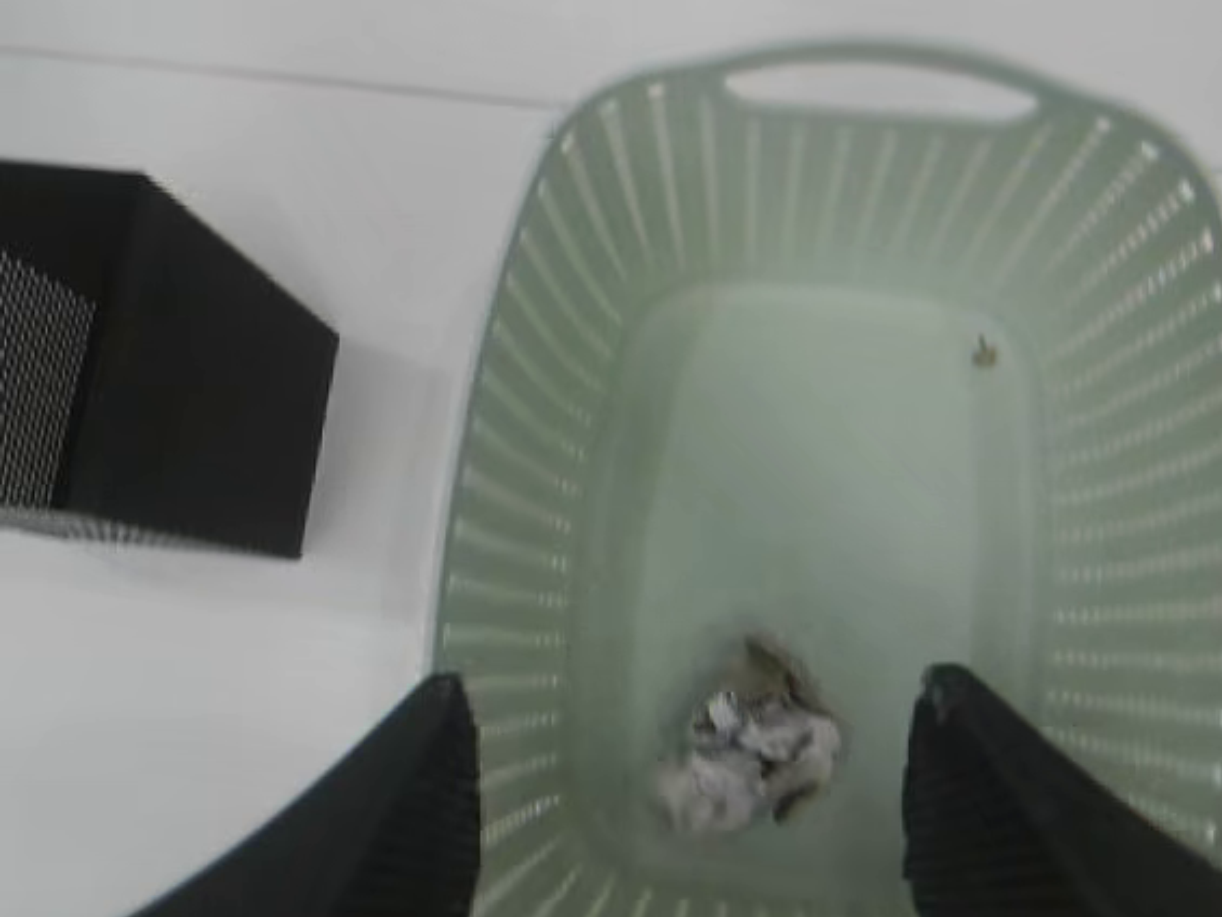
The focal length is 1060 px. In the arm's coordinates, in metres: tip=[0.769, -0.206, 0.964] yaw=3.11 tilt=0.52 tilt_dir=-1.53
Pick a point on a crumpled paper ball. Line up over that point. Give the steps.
Crumpled paper ball: pixel (747, 758)
Where the gripper would land: (700, 628)
Offset right in the image ~ 0.012 m
Offset up in the image ~ -0.034 m
Image right, in the arm's axes = (cos(yaw), sin(yaw)) = (cos(3.11), sin(3.11)) = (-1.000, 0.032)
Image up, in the arm's axes = (-sin(yaw), cos(yaw)) = (-0.032, -1.000)
Move = offset right * image right + offset up * image up = 0.012 * (-1.000, 0.032) + (-0.034) * (-0.032, -1.000) = (-0.011, 0.034) m
Goal = tip + move = (0.769, -0.206) + (-0.011, 0.034) = (0.758, -0.172) m
Length of the move = sqrt((-0.011)**2 + 0.034**2) = 0.036 m
Already lined up (within 0.02 m)? 0.036 >= 0.02, so no
